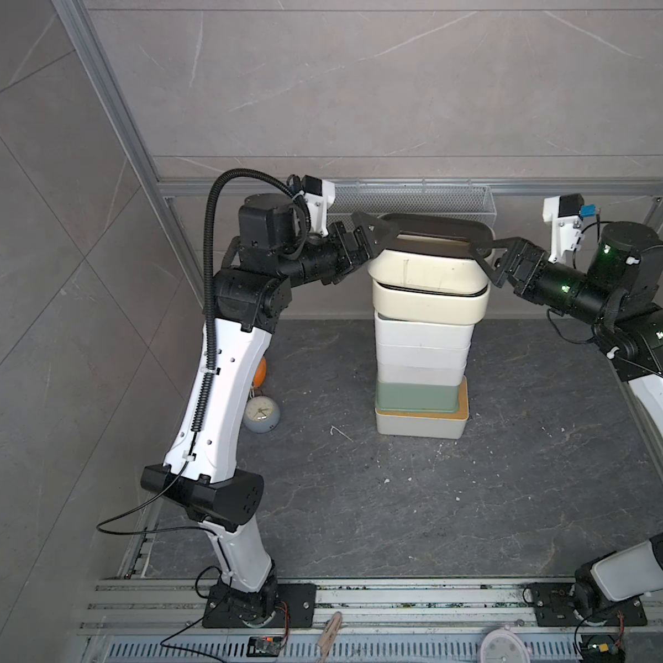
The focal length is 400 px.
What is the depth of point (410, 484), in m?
0.904
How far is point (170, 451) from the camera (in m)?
0.446
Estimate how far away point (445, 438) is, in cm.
97.0
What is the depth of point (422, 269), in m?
0.606
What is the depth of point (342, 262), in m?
0.558
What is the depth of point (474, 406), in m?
1.042
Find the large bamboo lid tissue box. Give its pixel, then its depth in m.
(429, 425), 0.932 m
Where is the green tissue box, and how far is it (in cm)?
(390, 396), 88.5 cm
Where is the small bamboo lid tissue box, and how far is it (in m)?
(402, 374), 0.827 m
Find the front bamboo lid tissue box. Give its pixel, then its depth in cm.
(391, 357), 78.1 cm
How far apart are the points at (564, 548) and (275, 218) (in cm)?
81.9
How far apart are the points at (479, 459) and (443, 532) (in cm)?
18.9
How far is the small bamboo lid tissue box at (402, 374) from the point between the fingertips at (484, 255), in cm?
31.4
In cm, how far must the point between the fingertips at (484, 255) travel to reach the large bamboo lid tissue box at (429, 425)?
45.5
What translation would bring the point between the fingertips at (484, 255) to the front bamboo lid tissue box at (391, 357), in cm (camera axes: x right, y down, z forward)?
-13.9, 15.5, 17.5
